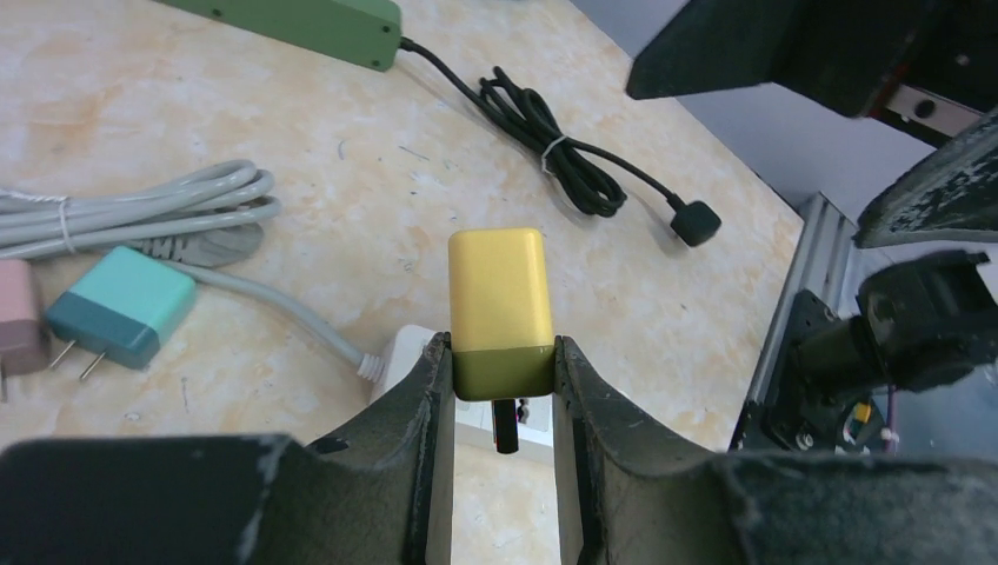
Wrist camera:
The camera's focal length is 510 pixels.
- If the green adapter at (x=347, y=30) and the yellow plug at (x=500, y=305) traded places, would the green adapter at (x=347, y=30) end up to the left or right of the yellow plug at (x=500, y=305)?
= right
- Scanning upward from the bottom edge of the image, which of the teal plug at (x=119, y=312) or the green adapter at (x=347, y=30) do you hit last?
= the green adapter
- If the image were mirrored left-to-right, which side would the teal plug at (x=119, y=312) be on relative to the yellow plug at (x=500, y=305), right or left?
= right
- Knock the green adapter at (x=347, y=30) into the teal plug at (x=119, y=312): which way does the teal plug at (x=119, y=312) go on camera, left or right?
= left
- Would the camera flash's light be weaker by the time it reached the yellow plug at (x=500, y=305) than at the green adapter at (x=347, y=30)?
= no
- Which would a tape measure from the camera show a bigger reading for, the green adapter at (x=347, y=30) or the teal plug at (x=119, y=312)?
= the green adapter
